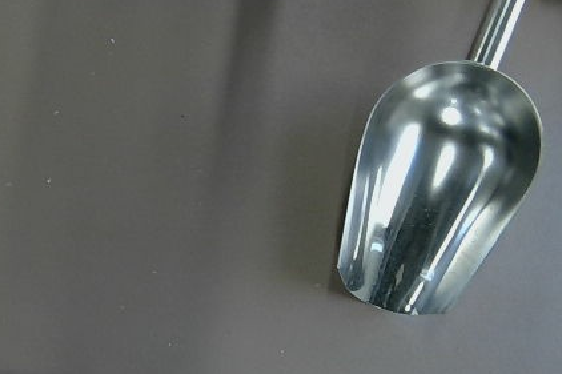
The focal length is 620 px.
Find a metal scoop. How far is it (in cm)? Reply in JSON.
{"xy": [438, 201], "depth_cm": 34.8}
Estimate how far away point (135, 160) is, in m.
0.38
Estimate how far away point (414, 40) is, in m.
0.38
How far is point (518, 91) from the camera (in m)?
0.33
